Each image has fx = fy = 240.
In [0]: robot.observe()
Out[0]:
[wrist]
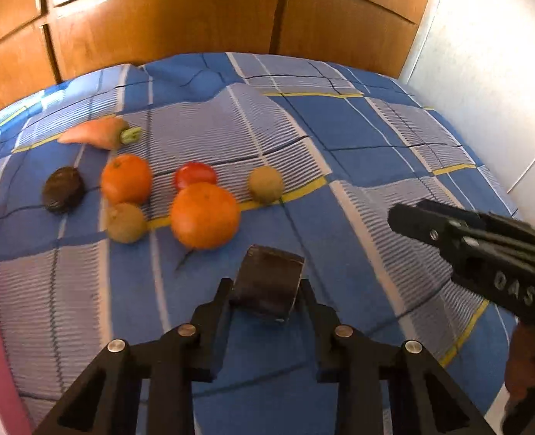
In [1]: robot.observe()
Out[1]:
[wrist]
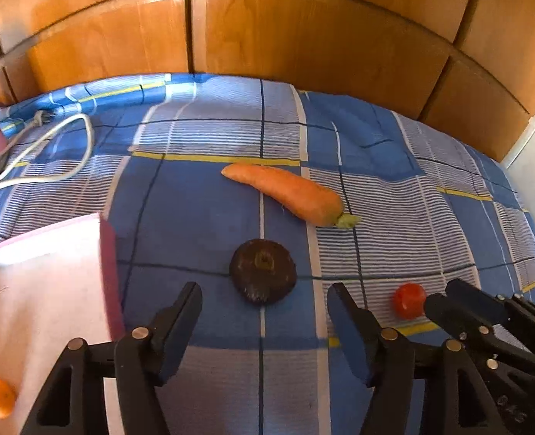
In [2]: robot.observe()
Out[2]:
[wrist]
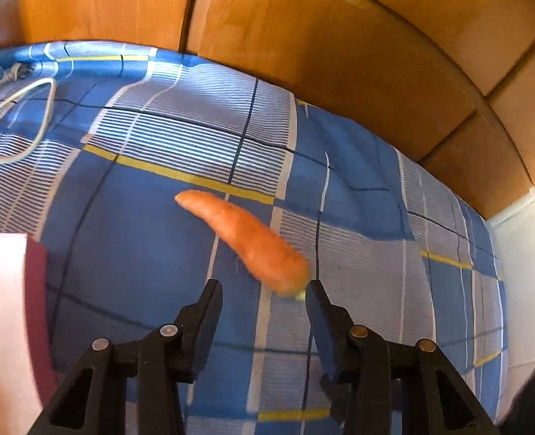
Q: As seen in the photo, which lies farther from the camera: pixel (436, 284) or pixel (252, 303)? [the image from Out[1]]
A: pixel (436, 284)
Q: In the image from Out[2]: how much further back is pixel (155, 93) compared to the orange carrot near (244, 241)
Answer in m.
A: 0.042 m
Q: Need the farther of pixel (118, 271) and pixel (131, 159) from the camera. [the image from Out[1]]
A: pixel (131, 159)
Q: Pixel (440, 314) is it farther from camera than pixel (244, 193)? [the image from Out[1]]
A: no
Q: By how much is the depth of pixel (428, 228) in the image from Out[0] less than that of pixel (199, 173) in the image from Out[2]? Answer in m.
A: 0.058 m
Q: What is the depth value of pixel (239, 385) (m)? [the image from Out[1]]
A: 0.114 m
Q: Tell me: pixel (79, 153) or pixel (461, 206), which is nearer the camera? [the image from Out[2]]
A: pixel (79, 153)
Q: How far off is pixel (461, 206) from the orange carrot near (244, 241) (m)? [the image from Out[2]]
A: 0.396 m
